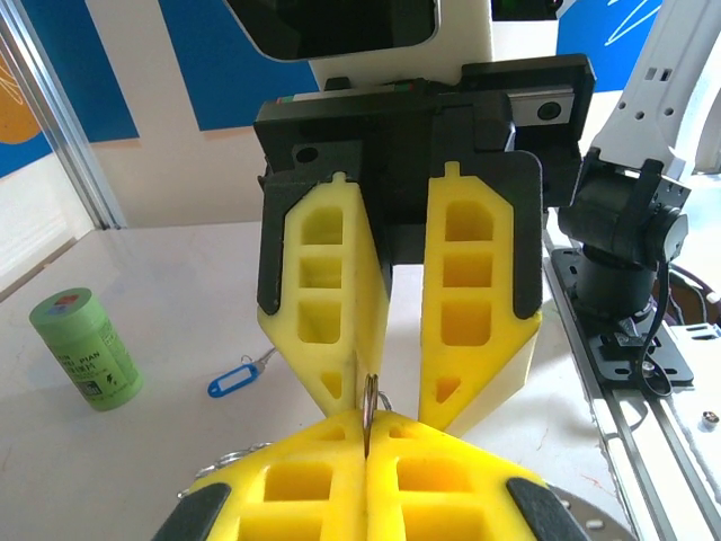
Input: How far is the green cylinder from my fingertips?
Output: 354mm
